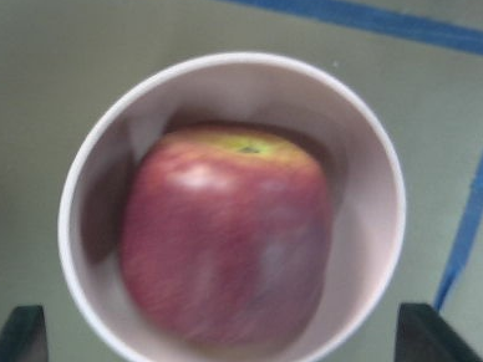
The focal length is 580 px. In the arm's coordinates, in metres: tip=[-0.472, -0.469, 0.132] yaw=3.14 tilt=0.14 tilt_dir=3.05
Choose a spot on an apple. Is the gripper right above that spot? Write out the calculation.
Apple: at (225, 232)
Spot straight below the gripper: (202, 281)
Offset right in the picture ~ 0.008 m
Offset up in the picture ~ 0.017 m
Picture right, in the arm's axes = (cos(yaw), sin(yaw)) = (cos(3.14), sin(3.14)) = (-1.000, 0.002)
Picture up, in the arm's axes = (-sin(yaw), cos(yaw)) = (-0.002, -1.000)
Move = offset right * picture right + offset up * picture up = 0.008 * (-1.000, 0.002) + 0.017 * (-0.002, -1.000) = (-0.008, -0.017) m
Goal = tip + move = (-0.472, -0.469) + (-0.008, -0.017) = (-0.480, -0.486) m
Length of the move = sqrt((-0.008)**2 + (-0.017)**2) = 0.019 m
Lined up (within 0.02 m)? 0.019 < 0.02, so yes
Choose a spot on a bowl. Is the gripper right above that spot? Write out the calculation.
Bowl: at (257, 88)
Spot straight below the gripper: (202, 281)
Offset right in the picture ~ 0.029 m
Offset up in the picture ~ 0.058 m
Picture right, in the arm's axes = (cos(yaw), sin(yaw)) = (cos(3.14), sin(3.14)) = (-1.000, 0.002)
Picture up, in the arm's axes = (-sin(yaw), cos(yaw)) = (-0.002, -1.000)
Move = offset right * picture right + offset up * picture up = 0.029 * (-1.000, 0.002) + 0.058 * (-0.002, -1.000) = (-0.029, -0.058) m
Goal = tip + move = (-0.472, -0.469) + (-0.029, -0.058) = (-0.501, -0.527) m
Length of the move = sqrt((-0.029)**2 + (-0.058)**2) = 0.065 m
Lined up (within 0.02 m)? 0.065 >= 0.02, so no
